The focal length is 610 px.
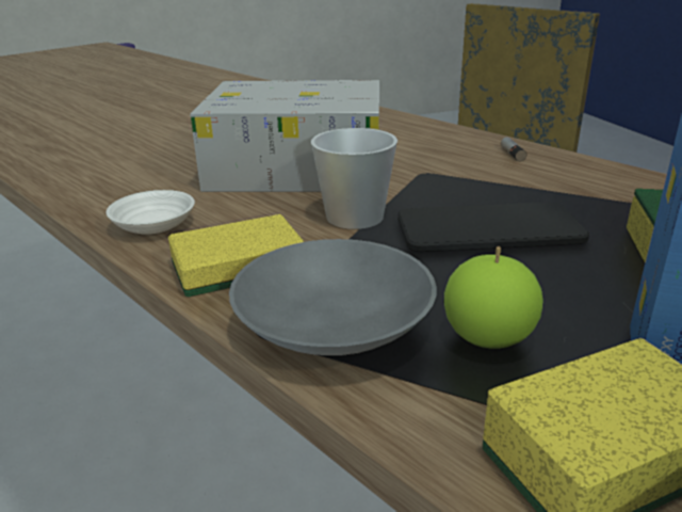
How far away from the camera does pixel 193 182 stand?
679mm

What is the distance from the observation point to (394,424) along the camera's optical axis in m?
0.34

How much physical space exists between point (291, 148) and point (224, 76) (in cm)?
61.9

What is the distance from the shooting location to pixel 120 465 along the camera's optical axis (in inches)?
58.72

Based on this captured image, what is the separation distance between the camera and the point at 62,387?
1752 millimetres

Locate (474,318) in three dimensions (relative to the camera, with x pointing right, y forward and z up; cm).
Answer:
(8.2, 37.5, -3.8)

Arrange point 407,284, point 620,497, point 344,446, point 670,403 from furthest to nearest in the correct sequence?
point 407,284 > point 344,446 > point 670,403 > point 620,497

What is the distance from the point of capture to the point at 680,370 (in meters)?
0.32

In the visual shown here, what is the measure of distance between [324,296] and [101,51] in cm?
124.2

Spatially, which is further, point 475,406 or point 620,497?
point 475,406

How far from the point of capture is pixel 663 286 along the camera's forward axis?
33.3 centimetres

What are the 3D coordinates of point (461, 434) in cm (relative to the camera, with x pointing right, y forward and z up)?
(6.6, 33.5, -9.8)

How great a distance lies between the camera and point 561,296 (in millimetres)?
456

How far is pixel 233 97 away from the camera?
2.193ft

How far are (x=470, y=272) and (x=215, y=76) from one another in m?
0.92

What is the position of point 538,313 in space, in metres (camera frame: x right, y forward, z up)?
(0.122, 0.380, -0.035)

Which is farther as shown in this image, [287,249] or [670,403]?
[287,249]

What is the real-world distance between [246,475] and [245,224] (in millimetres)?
1095

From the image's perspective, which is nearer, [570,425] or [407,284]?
[570,425]

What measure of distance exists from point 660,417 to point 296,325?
0.23 metres

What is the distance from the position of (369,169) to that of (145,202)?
229 millimetres

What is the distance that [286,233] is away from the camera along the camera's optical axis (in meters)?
0.50

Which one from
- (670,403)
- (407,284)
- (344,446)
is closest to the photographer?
(670,403)
